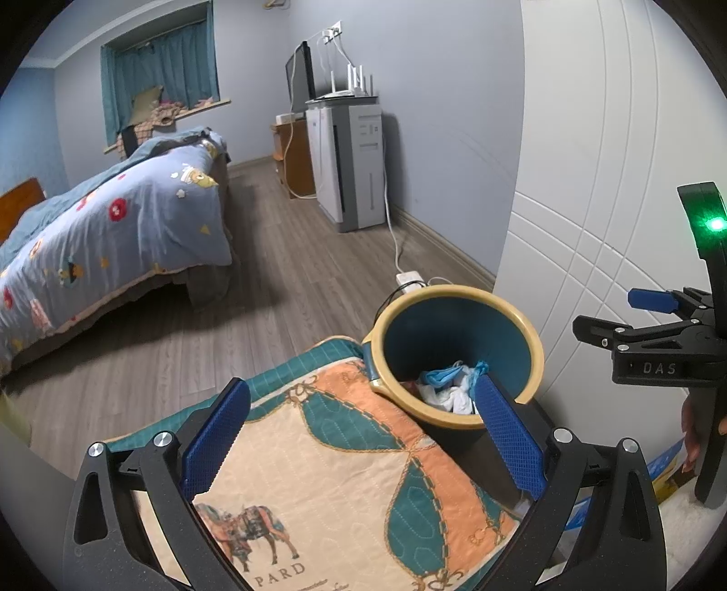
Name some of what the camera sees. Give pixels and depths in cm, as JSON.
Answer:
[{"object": "patterned mat", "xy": [332, 473], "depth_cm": 27.6}]

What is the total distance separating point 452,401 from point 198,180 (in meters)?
0.866

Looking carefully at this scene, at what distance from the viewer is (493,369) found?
1.582 ft

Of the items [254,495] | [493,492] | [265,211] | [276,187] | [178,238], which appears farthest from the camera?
[276,187]

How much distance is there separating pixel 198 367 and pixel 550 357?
35.19 inches

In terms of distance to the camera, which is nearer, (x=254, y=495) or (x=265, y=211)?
(x=254, y=495)

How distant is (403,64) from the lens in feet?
2.538

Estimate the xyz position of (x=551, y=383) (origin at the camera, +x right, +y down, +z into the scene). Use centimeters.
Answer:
(40.5, 18.1, 48.7)

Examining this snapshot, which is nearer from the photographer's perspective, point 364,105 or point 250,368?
point 250,368

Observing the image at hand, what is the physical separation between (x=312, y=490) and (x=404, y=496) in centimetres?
10.4

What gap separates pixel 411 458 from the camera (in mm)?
277

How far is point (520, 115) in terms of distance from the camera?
1.602ft

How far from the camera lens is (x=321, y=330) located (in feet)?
2.558

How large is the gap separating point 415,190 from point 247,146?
259.9 cm

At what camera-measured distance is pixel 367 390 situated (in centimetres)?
35.5

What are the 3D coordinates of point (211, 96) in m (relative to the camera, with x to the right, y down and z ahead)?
(-1.745, -2.327, 2.207)

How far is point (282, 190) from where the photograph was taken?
1858 millimetres

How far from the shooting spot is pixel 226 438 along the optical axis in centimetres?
8.4
